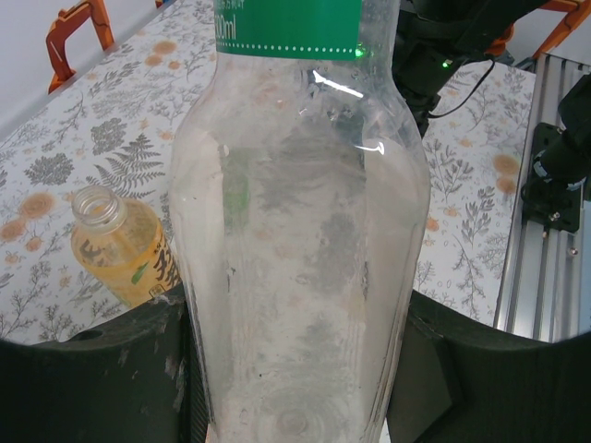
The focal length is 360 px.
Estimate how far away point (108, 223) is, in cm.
23.5
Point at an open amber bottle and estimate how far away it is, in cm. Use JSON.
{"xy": [121, 247], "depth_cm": 24.7}
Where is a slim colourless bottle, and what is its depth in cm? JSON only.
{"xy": [295, 232], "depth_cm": 7.3}
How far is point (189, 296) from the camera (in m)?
0.089
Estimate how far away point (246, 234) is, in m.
0.074
